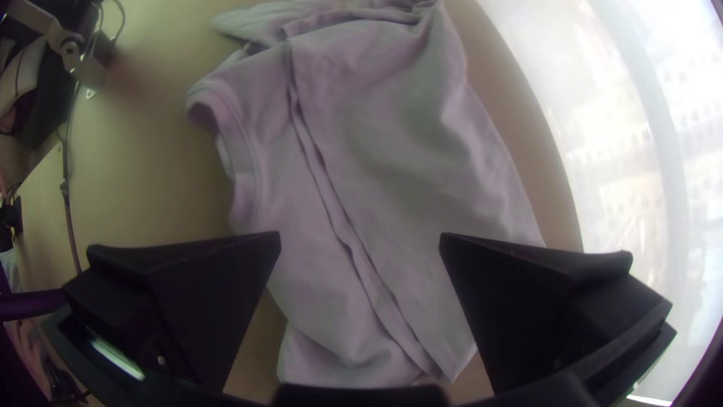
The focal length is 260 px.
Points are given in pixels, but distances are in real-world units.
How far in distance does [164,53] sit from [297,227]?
0.310 meters

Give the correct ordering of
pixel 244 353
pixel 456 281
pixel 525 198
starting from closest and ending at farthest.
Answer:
pixel 456 281
pixel 244 353
pixel 525 198

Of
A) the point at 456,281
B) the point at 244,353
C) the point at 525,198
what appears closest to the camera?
the point at 456,281

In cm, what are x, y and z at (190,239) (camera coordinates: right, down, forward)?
(-18.3, 7.1, 22.5)

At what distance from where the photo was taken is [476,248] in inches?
3.05

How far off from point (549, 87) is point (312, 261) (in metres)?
0.483

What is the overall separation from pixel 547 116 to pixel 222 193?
0.480 meters

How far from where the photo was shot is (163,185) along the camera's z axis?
0.753 feet

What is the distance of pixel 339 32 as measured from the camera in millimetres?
263

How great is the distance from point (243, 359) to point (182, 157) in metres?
0.236

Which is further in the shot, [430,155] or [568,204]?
[568,204]

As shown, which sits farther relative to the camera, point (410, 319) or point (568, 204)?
point (568, 204)

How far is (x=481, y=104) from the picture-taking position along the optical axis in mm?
319

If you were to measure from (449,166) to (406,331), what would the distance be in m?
0.176

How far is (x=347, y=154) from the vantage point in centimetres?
26.3

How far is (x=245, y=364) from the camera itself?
0.206 meters

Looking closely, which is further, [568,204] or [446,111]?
[568,204]

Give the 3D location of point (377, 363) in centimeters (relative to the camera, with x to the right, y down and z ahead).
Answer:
(1.5, 18.4, 20.0)

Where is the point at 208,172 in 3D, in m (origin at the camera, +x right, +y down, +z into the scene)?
(-0.164, -0.001, 0.243)

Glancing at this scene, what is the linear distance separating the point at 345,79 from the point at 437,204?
0.165 metres

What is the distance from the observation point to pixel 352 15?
29.9cm

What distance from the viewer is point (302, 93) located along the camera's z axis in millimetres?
255

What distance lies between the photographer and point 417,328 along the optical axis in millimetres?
232
